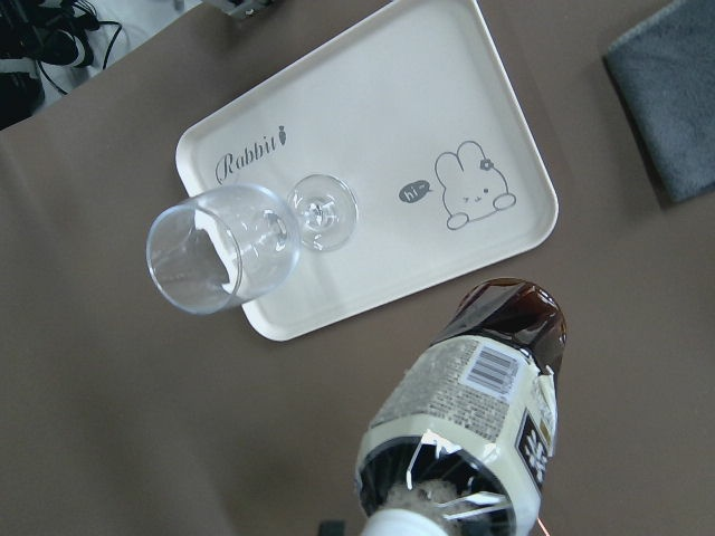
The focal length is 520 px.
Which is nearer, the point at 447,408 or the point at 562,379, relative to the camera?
the point at 447,408

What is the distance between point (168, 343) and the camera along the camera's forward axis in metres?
0.569

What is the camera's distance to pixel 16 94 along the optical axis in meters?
0.643

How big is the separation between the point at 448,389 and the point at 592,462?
342 mm

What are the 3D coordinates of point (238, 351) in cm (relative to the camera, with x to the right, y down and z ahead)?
(-12.6, 8.9, 54.2)

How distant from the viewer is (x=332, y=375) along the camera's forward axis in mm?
512

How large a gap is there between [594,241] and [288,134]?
276 millimetres

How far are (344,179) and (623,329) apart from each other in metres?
0.265

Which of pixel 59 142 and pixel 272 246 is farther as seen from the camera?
pixel 59 142

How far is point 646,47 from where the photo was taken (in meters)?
0.360

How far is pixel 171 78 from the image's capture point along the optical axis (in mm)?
493

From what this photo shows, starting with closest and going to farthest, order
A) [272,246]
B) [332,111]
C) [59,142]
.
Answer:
[272,246] < [332,111] < [59,142]

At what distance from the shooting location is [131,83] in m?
0.508

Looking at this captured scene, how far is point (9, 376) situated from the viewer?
0.663 m

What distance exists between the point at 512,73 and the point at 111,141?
0.397 meters

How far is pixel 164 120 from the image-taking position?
506 mm

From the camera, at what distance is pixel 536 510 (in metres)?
0.160

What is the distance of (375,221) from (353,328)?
0.107 meters

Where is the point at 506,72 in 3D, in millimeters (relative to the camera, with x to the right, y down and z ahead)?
(115, -151, 402)

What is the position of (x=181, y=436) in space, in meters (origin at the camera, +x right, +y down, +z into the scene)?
(-0.204, 0.195, 0.593)

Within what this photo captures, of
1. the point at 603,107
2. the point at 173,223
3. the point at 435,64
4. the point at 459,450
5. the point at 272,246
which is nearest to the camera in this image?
the point at 459,450

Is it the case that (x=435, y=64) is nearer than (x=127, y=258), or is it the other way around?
(x=435, y=64)

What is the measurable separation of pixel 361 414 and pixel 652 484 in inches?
10.27
